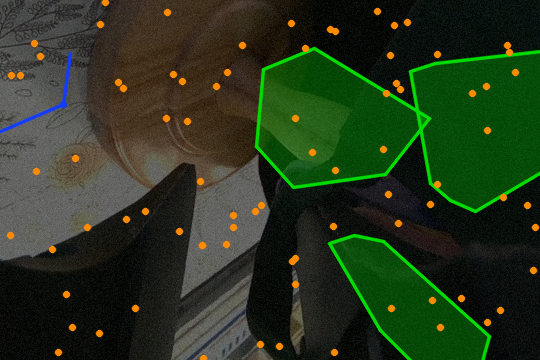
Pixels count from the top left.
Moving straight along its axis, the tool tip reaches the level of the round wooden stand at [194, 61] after 0.071 metres.
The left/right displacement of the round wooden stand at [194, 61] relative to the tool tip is 0.023 metres left.
